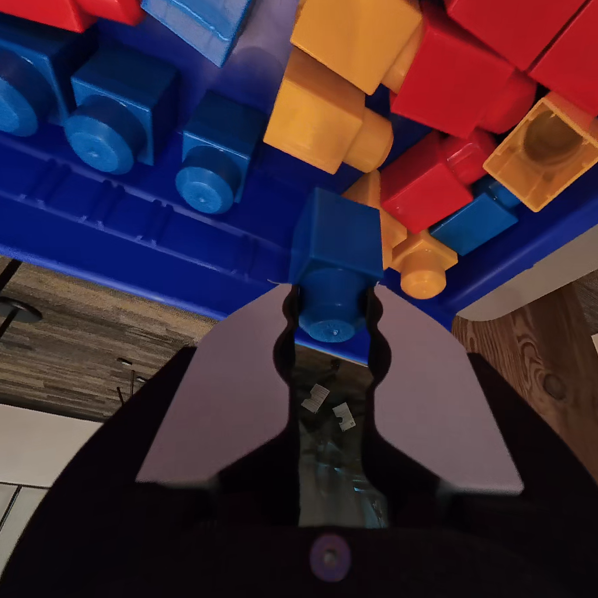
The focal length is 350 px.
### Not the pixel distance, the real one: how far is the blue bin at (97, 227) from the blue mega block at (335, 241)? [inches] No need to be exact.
4

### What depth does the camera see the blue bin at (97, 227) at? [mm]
176

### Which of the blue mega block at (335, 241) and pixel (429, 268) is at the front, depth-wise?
blue mega block at (335, 241)

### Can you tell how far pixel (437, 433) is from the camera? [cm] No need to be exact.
7

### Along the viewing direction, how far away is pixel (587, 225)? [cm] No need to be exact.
16

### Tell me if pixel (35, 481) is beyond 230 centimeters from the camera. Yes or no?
yes

